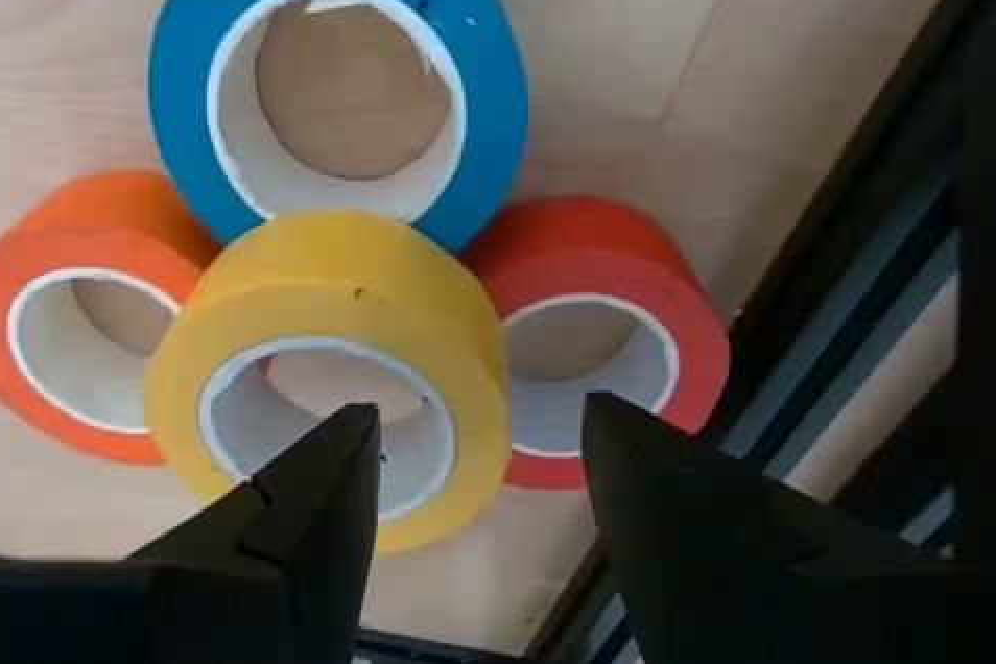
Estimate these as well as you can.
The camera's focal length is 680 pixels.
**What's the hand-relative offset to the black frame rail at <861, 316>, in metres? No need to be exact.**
right by 0.08 meters, up by 0.01 meters, forward by 0.02 meters

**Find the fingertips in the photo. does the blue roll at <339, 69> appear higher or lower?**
higher

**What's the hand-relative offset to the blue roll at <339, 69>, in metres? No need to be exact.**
left by 0.02 meters, up by 0.05 meters, forward by 0.04 meters

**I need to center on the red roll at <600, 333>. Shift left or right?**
right

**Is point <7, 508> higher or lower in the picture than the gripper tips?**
lower

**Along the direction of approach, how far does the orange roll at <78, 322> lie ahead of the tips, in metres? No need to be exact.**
0.05 meters

